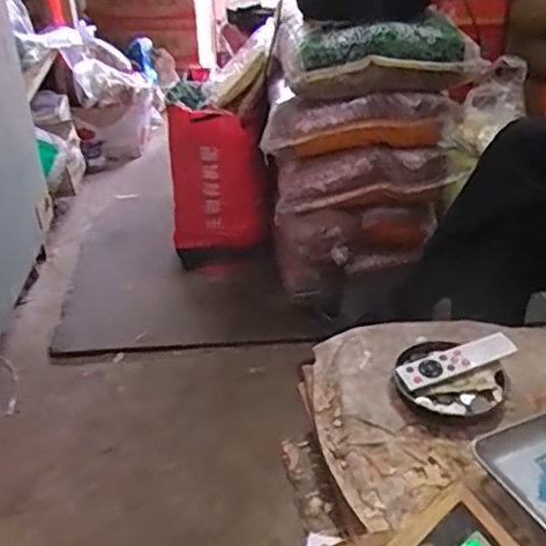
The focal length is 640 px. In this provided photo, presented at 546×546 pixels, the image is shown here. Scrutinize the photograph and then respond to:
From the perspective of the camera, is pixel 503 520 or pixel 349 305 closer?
pixel 503 520

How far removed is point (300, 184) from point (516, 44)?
37.21 inches

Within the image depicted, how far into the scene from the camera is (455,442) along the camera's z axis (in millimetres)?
736

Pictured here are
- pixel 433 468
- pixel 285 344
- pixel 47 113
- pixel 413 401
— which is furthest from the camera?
pixel 47 113

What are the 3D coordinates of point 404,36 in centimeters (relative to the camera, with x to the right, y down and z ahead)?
(28.4, -51.1, 138.4)

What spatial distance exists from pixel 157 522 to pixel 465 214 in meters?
0.825

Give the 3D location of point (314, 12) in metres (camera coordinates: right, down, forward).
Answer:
(0.096, -0.603, 1.477)

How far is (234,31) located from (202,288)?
999mm

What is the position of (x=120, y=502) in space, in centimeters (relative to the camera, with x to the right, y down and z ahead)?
(-29.2, 44.0, 124.1)

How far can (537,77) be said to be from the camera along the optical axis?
2018 mm

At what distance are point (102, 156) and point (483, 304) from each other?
1.914 metres

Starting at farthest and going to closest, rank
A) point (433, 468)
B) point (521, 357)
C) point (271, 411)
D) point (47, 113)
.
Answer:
1. point (47, 113)
2. point (271, 411)
3. point (521, 357)
4. point (433, 468)

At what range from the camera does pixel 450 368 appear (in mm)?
797

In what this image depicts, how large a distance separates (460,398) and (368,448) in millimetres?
129

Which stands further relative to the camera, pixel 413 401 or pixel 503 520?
pixel 413 401

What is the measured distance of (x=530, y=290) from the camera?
1205 millimetres

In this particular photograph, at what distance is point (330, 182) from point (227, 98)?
1.461 feet

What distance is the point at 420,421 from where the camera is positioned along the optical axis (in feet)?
2.491

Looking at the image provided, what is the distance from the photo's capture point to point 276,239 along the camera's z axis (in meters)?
1.698

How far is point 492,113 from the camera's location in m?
1.926

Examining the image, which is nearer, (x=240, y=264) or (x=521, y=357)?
(x=521, y=357)

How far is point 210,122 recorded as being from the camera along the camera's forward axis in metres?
1.753

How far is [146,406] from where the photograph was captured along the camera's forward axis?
1472 millimetres
